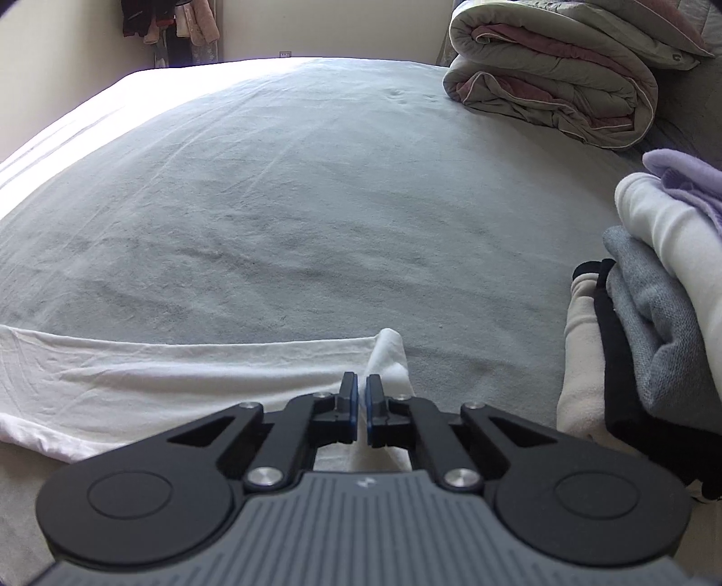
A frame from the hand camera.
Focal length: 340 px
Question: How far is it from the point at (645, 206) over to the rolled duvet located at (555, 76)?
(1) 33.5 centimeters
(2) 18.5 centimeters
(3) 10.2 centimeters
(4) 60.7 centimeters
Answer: (4)

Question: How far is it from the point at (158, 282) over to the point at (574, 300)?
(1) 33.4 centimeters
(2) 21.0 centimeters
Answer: (1)

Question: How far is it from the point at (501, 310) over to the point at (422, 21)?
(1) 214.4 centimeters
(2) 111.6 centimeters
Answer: (1)

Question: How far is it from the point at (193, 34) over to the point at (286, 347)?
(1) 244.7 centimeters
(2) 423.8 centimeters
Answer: (1)

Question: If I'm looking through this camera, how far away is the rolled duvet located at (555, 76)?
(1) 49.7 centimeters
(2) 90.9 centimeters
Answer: (1)

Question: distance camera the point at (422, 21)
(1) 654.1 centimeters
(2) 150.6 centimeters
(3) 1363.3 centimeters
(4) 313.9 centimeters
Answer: (2)

